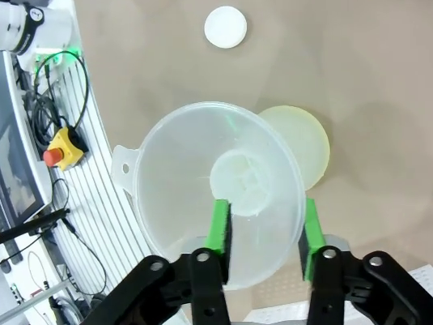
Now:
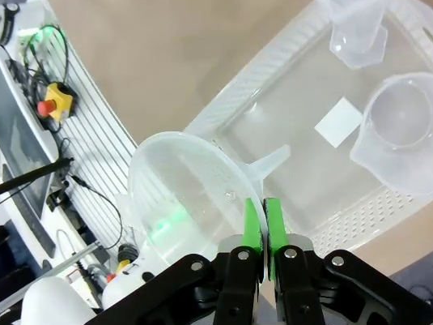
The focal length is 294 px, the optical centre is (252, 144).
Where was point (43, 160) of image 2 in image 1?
[32, 188]
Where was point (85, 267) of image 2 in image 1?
[54, 298]
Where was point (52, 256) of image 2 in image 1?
[16, 264]
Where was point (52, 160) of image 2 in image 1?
[44, 199]
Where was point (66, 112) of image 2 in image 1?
[73, 164]
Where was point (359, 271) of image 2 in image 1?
on the gripper
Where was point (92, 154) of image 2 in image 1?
[91, 212]
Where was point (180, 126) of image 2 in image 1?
hidden
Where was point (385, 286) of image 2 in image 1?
on the gripper
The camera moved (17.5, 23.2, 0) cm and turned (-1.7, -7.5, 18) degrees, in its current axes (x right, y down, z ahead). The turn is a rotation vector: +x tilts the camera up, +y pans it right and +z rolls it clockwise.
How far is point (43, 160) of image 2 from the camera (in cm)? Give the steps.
Same point in image 1: (32, 188)
Lens distortion: too large to triangulate
Depth ~ 73.2 cm
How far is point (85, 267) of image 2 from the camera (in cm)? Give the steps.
Same point in image 1: (54, 298)
Lens distortion: too large to triangulate
Depth ~ 78.4 cm
